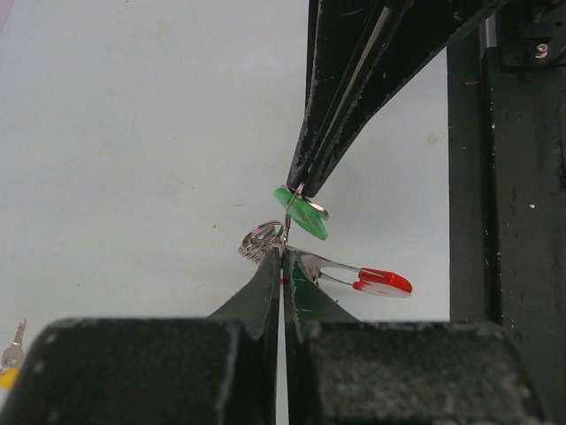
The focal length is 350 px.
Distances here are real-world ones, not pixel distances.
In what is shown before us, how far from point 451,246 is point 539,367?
119 millimetres

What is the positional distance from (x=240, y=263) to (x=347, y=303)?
0.120 meters

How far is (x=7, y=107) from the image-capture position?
0.529m

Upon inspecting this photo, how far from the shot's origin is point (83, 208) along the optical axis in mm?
444

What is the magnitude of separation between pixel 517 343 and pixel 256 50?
0.431m

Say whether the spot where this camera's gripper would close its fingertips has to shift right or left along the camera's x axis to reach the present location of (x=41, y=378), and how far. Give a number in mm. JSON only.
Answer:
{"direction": "left", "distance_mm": 20}

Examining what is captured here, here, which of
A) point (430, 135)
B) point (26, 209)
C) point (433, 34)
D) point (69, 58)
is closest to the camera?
point (433, 34)

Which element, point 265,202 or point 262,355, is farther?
point 265,202

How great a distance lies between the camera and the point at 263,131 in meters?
0.414

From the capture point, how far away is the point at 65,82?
0.516m

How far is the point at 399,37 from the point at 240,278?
312 mm

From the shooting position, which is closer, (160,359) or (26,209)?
(160,359)

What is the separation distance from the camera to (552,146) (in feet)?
1.082

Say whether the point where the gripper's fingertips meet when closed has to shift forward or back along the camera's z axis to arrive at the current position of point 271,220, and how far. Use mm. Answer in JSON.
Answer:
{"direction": "forward", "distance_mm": 230}

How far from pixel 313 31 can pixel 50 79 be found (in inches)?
23.25

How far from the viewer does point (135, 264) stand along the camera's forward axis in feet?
1.325

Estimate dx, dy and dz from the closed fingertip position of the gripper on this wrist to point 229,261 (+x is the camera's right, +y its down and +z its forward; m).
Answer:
(-0.060, 0.033, 0.228)

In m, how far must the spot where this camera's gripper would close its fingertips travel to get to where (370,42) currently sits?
0.090

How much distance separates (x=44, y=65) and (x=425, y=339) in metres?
0.687

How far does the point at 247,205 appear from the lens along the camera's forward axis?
391 mm

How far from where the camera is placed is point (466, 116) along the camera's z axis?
14.58 inches

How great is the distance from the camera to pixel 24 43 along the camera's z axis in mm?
563

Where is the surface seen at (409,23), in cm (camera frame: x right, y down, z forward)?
(3.1, -4.8, 8.6)

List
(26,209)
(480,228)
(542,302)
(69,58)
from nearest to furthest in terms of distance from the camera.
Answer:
(542,302) → (480,228) → (26,209) → (69,58)

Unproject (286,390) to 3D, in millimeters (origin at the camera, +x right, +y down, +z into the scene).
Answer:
(0, 31, 60)

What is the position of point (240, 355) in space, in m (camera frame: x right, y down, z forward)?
(-0.006, 0.017, 0.042)

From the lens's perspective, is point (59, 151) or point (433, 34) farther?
point (59, 151)
